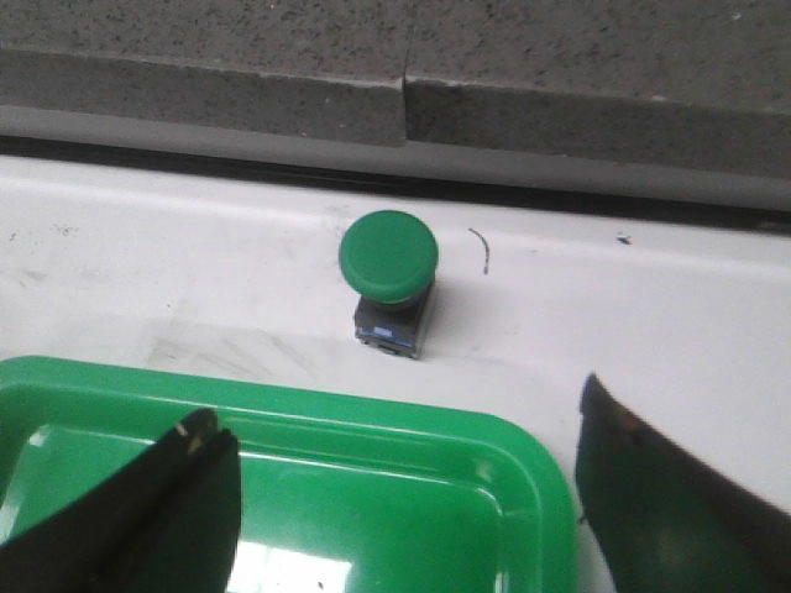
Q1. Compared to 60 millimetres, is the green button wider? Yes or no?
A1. No.

